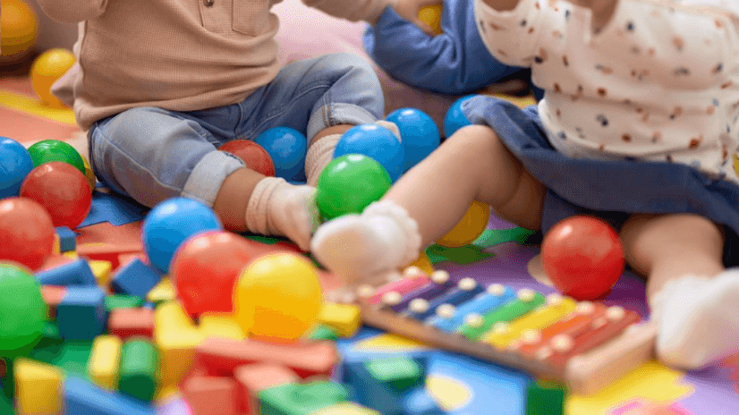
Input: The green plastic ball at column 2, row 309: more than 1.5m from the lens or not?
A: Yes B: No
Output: B
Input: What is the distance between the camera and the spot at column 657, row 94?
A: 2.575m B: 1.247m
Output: B
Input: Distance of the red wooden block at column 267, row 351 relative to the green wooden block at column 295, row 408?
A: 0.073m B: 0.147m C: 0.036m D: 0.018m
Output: A
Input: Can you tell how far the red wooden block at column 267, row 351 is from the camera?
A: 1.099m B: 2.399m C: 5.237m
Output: A
